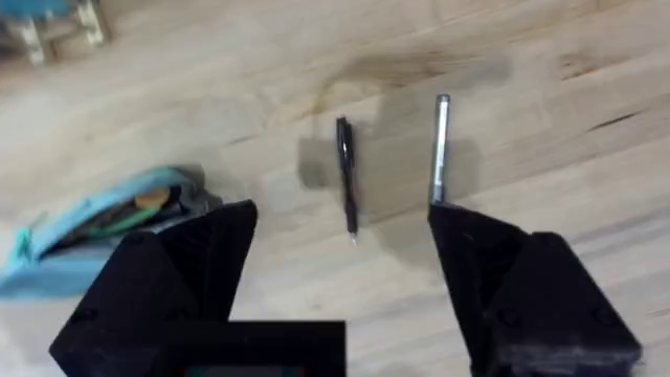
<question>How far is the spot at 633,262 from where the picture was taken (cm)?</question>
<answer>Approximately 43 cm.</answer>
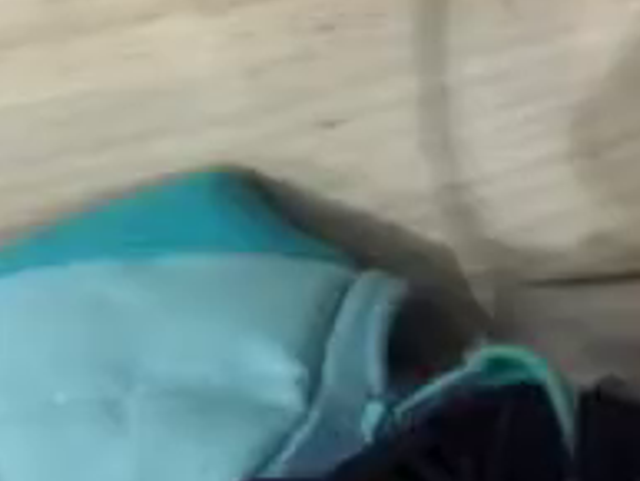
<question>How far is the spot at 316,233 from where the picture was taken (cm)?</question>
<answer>Approximately 23 cm.</answer>
